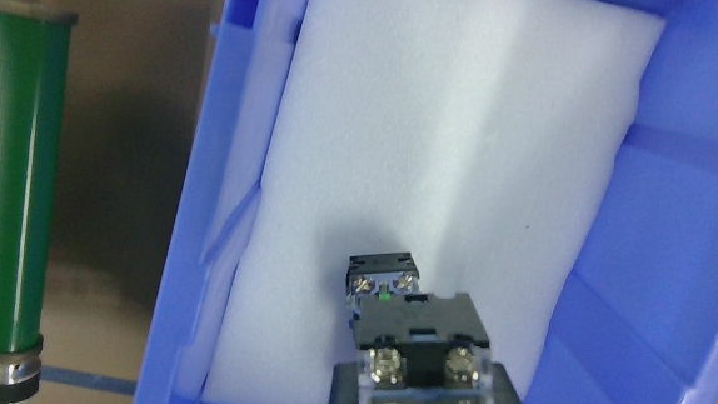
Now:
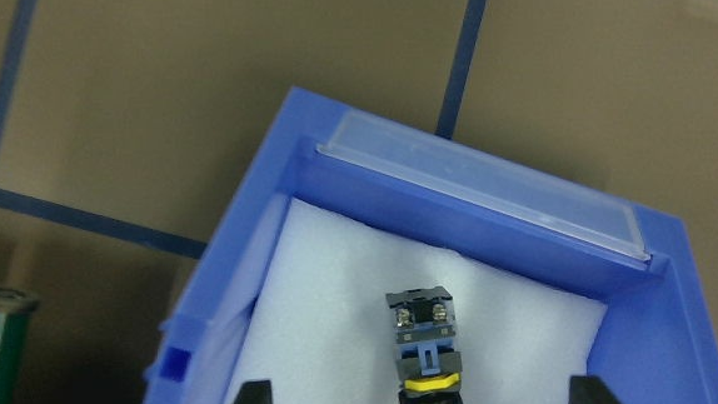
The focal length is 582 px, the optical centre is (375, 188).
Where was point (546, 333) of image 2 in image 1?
[599, 52]
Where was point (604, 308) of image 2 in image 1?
[663, 24]
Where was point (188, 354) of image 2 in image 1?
[256, 0]
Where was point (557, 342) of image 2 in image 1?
[610, 61]
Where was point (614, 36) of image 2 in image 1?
out of view
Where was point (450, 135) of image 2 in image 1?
out of view
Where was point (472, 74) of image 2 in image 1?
out of view
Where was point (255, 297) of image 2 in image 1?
[299, 19]
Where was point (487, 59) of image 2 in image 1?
out of view
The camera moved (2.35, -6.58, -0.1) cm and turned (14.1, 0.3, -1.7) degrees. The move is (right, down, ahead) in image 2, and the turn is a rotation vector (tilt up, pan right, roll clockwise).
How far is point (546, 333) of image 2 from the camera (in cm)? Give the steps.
Match in image 1: (599, 52)
Lens distortion: small
Corrected for the turn = (599, 52) rotated by (-14.1, -0.3, 1.7) degrees = (592, 204)
Shift in y = 204 - 333 = -129 px
Pixels from centre = 204 - 188 = 16 px
Depth = (focal length * move down - pixels from centre * move ahead) / shift = (582 * (-6.58) - 16 * (-0.1)) / (-129) = (-3829.56 - (-1.6)) / (-129) = -3827.96 / (-129) = 29.7 cm
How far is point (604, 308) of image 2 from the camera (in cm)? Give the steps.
Match in image 1: (663, 24)
Lens distortion: small
Corrected for the turn = (663, 24) rotated by (-14.1, -0.3, 1.7) degrees = (652, 180)
Shift in y = 180 - 308 = -128 px
Pixels from centre = 180 - 188 = -8 px
Depth = (focal length * move down - pixels from centre * move ahead) / shift = (582 * (-6.58) - (-8) * (-0.1)) / (-128) = (-3829.56 - 0.8) / (-128) = -3830.36 / (-128) = 29.9 cm
